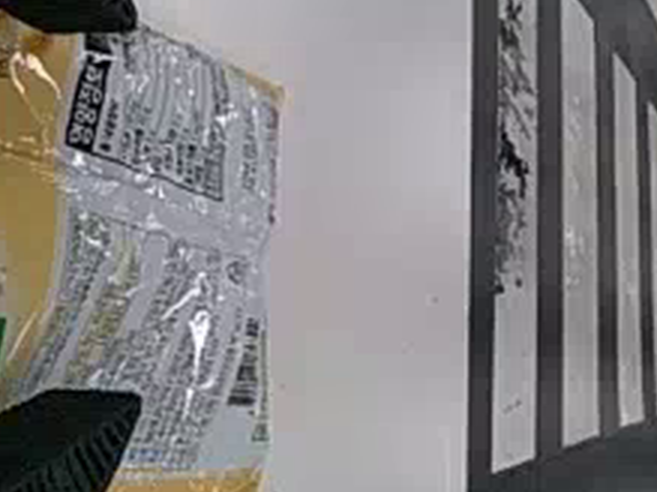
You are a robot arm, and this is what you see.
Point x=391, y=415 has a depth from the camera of 16.7 in.
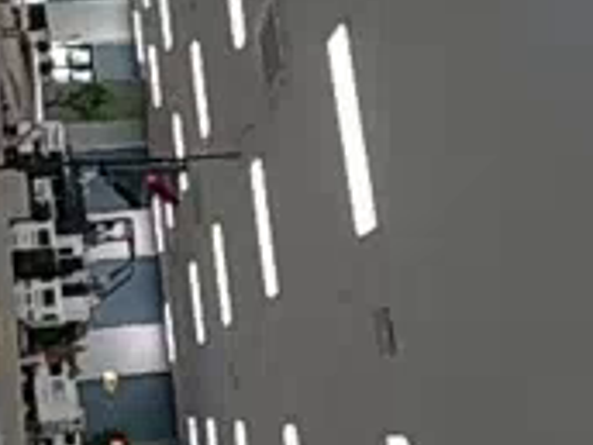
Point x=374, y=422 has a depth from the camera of 182.3 in.
